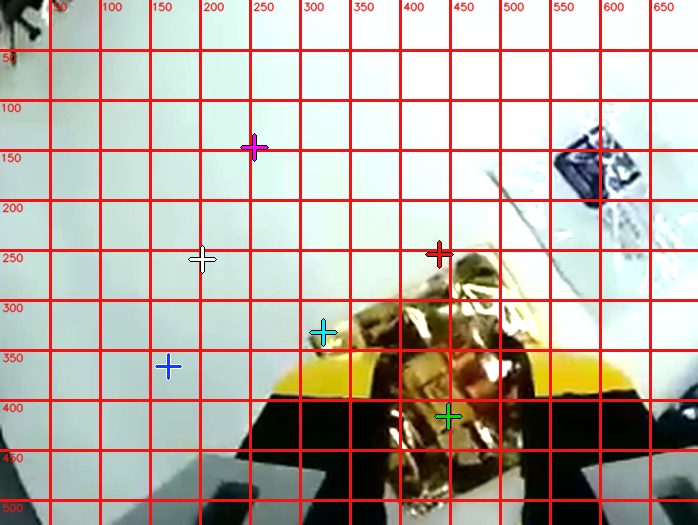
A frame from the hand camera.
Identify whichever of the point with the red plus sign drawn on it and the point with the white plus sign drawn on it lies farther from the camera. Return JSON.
{"answer": "point with the white plus sign drawn on it"}
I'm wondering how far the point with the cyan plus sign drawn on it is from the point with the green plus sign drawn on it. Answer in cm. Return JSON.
{"answer_cm": 4.7}
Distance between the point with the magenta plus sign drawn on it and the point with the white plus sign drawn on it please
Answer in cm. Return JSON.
{"answer_cm": 4.7}
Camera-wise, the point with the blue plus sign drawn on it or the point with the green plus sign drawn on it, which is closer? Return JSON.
{"answer": "point with the green plus sign drawn on it"}
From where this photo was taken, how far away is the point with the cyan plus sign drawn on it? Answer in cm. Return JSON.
{"answer_cm": 14.7}
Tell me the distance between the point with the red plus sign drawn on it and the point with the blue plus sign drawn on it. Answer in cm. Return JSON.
{"answer_cm": 11.0}
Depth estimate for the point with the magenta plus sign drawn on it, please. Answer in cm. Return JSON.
{"answer_cm": 16.8}
